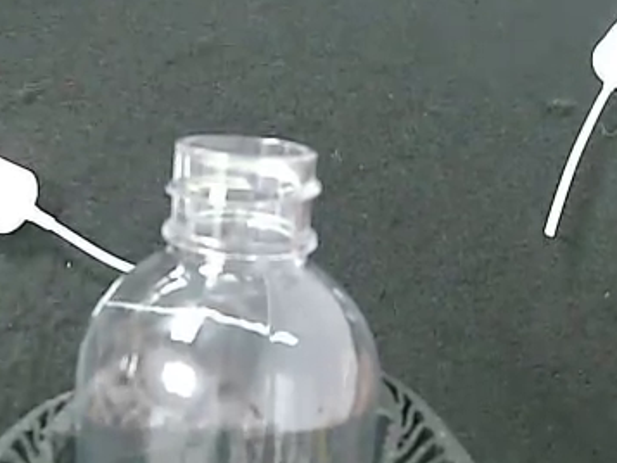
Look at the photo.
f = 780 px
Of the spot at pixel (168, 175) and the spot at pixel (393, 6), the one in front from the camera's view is the spot at pixel (168, 175).
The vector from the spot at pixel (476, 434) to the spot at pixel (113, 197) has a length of 0.136 m.
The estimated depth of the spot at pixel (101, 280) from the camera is 0.243 m.
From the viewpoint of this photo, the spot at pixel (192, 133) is 0.272 m away.
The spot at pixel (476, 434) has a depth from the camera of 0.225 m.
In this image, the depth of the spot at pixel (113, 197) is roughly 0.258 m.
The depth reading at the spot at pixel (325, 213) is 0.259 m.
